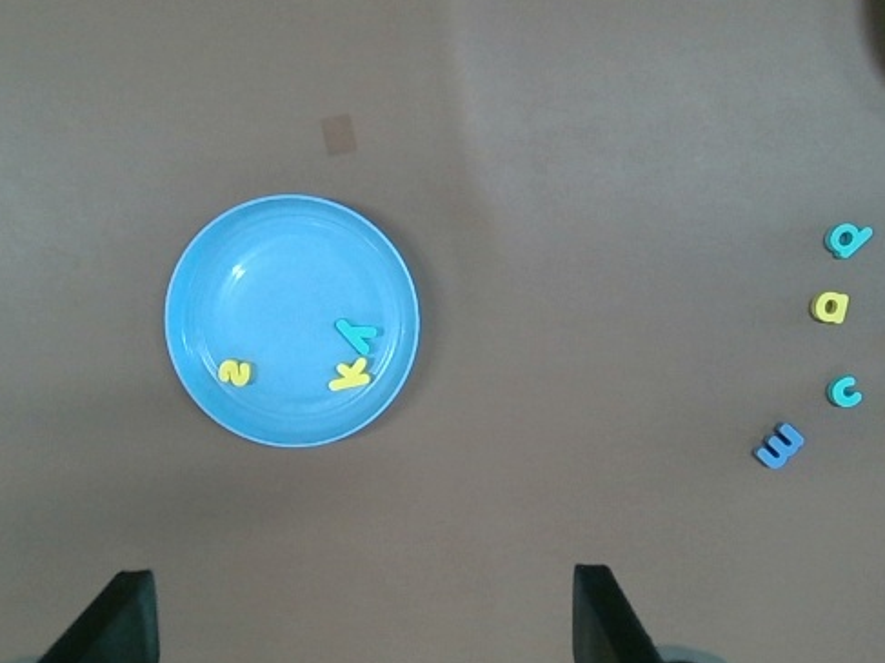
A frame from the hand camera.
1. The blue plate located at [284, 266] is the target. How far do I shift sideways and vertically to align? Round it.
0.09 m left / 0.07 m up
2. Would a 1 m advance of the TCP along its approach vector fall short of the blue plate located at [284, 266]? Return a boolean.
false
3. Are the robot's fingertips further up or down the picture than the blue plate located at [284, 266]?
down
